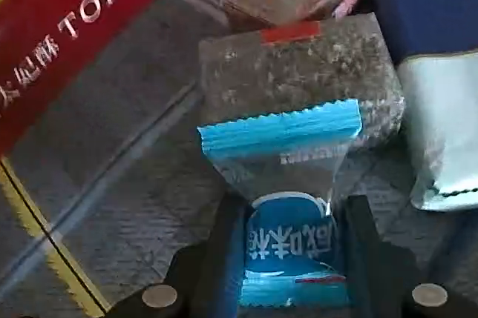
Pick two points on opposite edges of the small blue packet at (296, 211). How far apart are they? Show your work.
Real size ≈ 5.2 cm
Opposite edges: (278, 113), (313, 304)
Size in the image = √((313 − 278)² + (304 − 113)²) = 194 px
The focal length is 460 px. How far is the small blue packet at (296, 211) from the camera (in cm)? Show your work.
Depth = focal length × real size / size in the image = 460 × 5.2 / 194 = 12.3 cm
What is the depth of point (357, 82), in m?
0.128
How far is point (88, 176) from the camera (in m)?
0.147
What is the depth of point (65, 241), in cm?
13.4
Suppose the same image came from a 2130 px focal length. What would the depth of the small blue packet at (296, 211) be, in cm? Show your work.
Depth = focal length × real size / size in the image = 2130 × 5.2 / 194 = 57.1 cm
